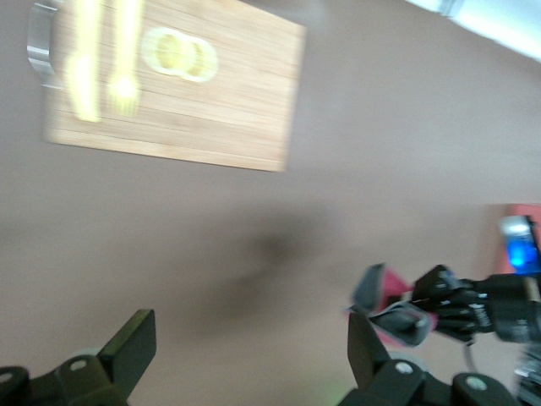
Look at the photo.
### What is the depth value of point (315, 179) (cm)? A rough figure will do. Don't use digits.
Sixty-one centimetres

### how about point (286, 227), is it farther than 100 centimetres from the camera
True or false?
False

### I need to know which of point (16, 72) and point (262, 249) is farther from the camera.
Point (262, 249)

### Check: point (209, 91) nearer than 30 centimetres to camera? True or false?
False

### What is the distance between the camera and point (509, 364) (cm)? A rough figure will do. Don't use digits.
One hundred fourteen centimetres

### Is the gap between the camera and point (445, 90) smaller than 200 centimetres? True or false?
True

